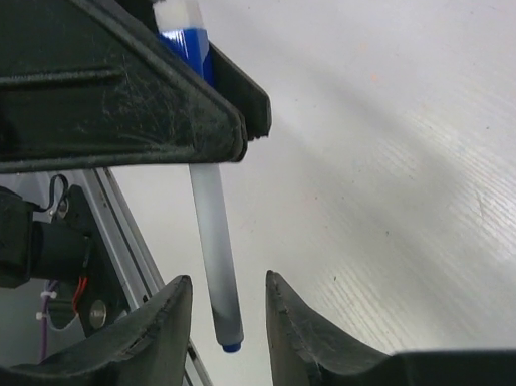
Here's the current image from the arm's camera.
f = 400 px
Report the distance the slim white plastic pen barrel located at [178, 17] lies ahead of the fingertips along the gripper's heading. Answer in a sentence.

To be level with the slim white plastic pen barrel located at [178, 17], the gripper must still advance 2.3 centimeters.

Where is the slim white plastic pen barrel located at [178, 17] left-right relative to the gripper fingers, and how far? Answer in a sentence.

The lateral move that lines the hand up with the slim white plastic pen barrel located at [178, 17] is 1.1 centimeters to the left.

